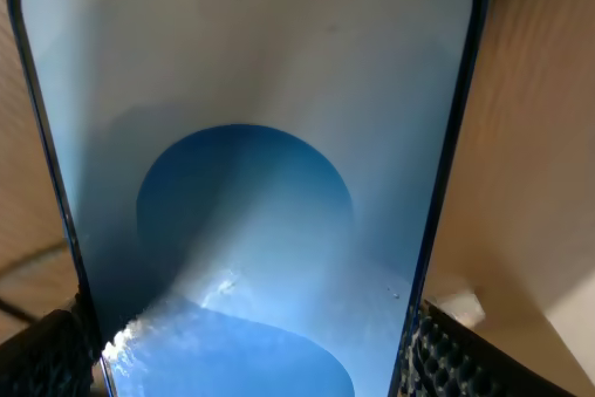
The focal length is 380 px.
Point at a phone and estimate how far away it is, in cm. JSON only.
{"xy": [247, 97], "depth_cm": 6.6}
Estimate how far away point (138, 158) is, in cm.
7.2
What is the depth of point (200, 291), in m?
0.08
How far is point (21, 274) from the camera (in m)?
0.23
